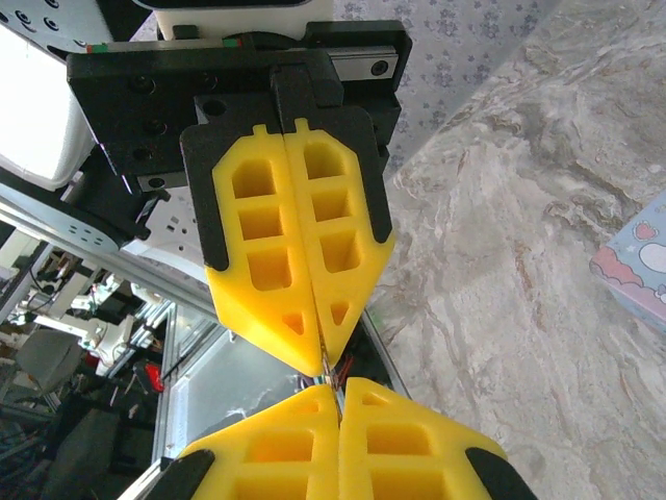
Which of pixel (90, 448) or pixel (551, 348) is the shorter distance from the camera? Reply in plain English.
Answer: Pretty sure it's pixel (551, 348).
Which of pixel (321, 76) or pixel (595, 368) is the shorter distance from the camera? Reply in plain English.
Answer: Pretty sure it's pixel (321, 76).
Which of pixel (459, 115) or pixel (639, 468) is the shorter distance from the camera? Reply in plain English.
Answer: Pretty sure it's pixel (639, 468).
From this vantage point, how far off is pixel (589, 364)? Reply in plain English.
Answer: 14.6 inches or so.
What is the distance between pixel (90, 448) and pixel (459, 115), measured point to point? Reply in plain English.
Answer: I'd say 95.4 inches.
How far would I have to move to get from pixel (551, 348) to pixel (321, 76) in a straight line? Reply in plain English.
Answer: Around 15.3 inches, point to point.
